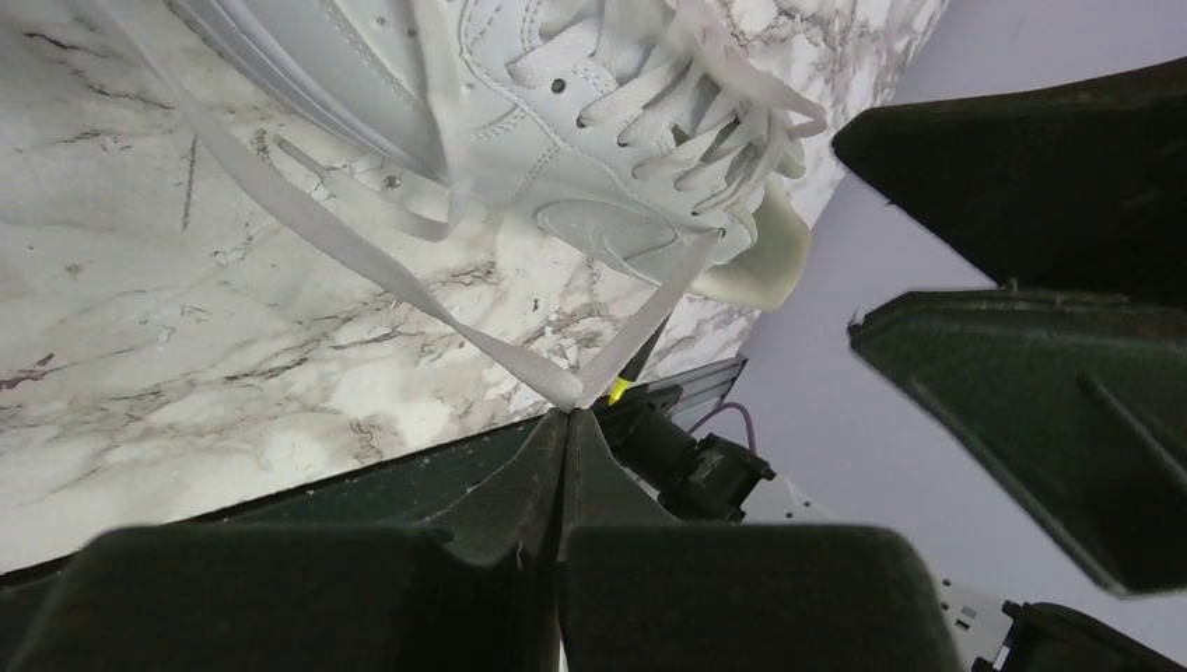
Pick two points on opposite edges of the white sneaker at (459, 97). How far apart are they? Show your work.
Physical size ≈ 17.4 cm
Edges: (210, 44), (802, 170)
Size in pixels = sqrt((802 - 210)^2 + (170 - 44)^2) = 605 px
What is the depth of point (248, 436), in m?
0.233
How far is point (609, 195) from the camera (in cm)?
18.2
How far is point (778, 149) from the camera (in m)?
0.188
